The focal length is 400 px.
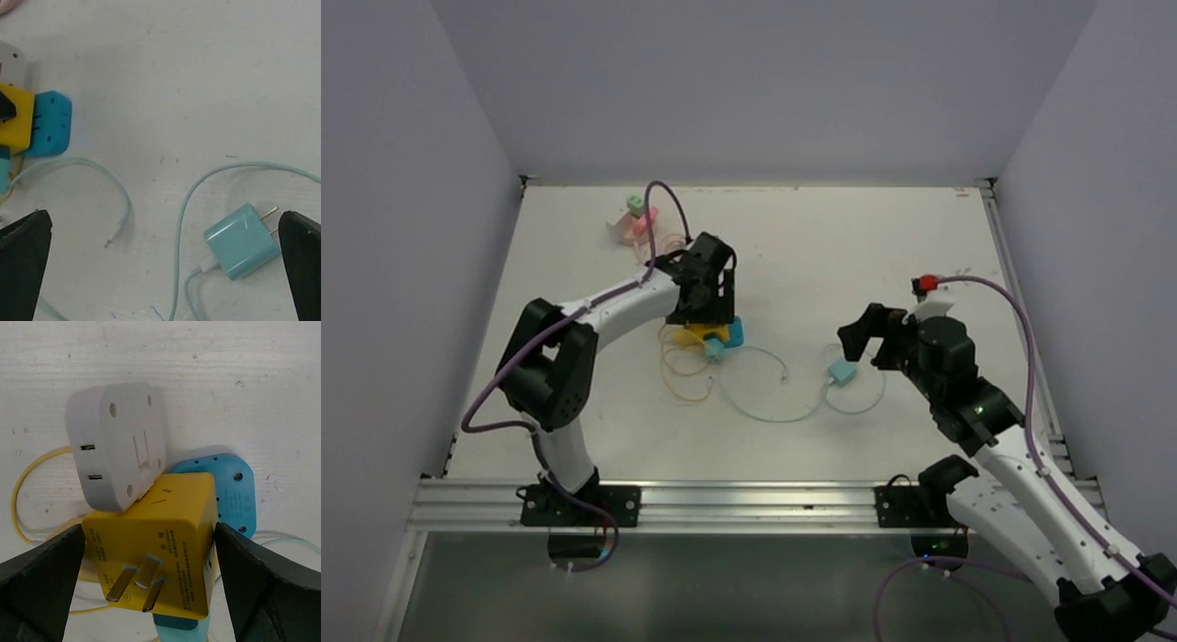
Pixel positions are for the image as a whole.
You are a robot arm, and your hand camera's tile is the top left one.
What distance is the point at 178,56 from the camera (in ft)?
1.228

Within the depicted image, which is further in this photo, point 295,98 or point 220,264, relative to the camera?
point 295,98

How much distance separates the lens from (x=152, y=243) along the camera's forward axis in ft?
1.109

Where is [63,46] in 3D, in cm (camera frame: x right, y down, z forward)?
(-10.6, -12.3, 44.0)

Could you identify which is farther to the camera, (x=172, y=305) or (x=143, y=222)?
(x=143, y=222)

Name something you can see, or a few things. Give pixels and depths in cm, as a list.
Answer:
- loose teal charger [240, 240]: 28.2 cm

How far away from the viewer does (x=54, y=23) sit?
455 mm

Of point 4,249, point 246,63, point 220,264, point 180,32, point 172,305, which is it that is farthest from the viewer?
point 180,32

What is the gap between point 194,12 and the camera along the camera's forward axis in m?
0.379

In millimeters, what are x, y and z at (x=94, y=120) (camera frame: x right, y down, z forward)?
(-65, -40, 397)

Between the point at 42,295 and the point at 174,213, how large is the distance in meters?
0.151

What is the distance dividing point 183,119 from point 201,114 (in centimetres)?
1.7

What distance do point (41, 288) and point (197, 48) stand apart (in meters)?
0.267

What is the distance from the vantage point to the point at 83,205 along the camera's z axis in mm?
377

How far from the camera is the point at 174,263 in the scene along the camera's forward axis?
0.325 meters

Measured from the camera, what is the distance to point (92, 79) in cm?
41.1

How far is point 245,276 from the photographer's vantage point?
29.9 centimetres

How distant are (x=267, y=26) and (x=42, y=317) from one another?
33.0cm
